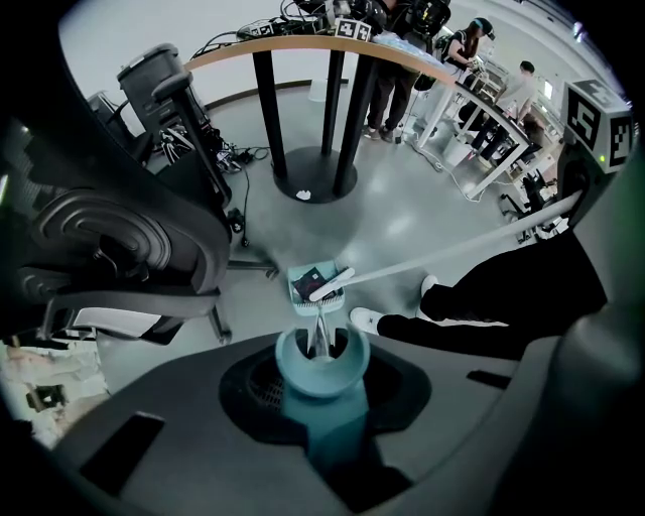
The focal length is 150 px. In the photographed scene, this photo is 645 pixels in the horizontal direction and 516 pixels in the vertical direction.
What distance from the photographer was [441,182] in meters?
1.08

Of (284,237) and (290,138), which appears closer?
(284,237)

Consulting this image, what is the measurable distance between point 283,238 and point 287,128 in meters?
1.14

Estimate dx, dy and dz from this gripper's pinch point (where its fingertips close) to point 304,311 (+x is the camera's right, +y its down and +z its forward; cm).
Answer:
(-9.1, 20.1, 55.9)

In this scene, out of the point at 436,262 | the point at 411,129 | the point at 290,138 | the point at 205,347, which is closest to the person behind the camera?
the point at 205,347

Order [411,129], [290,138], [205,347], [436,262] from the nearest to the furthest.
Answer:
[205,347], [436,262], [290,138], [411,129]

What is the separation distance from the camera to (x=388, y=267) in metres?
0.80

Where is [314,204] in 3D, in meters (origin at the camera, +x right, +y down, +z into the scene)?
(-0.049, -0.316, 0.889)

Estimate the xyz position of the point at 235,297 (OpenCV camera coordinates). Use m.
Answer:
(-0.443, 0.210, 0.693)

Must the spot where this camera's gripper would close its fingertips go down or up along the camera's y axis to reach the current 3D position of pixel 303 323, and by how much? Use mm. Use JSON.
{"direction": "down", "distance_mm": 265}

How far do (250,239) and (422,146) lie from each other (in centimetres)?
187.9

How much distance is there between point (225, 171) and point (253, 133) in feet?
1.81

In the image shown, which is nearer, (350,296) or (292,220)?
(350,296)

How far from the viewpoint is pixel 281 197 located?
89.1 centimetres

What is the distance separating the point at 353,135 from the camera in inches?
21.52

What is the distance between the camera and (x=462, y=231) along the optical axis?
93.4 cm

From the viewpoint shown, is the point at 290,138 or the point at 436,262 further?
the point at 290,138

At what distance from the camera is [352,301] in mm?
732

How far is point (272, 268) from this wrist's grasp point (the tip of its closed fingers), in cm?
62.4

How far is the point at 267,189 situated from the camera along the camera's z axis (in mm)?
903

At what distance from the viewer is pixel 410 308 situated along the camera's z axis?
737mm

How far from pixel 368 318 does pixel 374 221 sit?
0.56 m

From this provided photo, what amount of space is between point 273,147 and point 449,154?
176.9 centimetres

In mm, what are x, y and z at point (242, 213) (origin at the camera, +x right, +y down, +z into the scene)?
(-488, -262, 840)

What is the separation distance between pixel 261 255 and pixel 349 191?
665 mm

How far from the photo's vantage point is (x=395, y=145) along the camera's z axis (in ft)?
3.87

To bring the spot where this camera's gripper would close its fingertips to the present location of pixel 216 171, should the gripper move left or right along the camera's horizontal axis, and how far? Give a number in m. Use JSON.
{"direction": "left", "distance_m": 0.321}
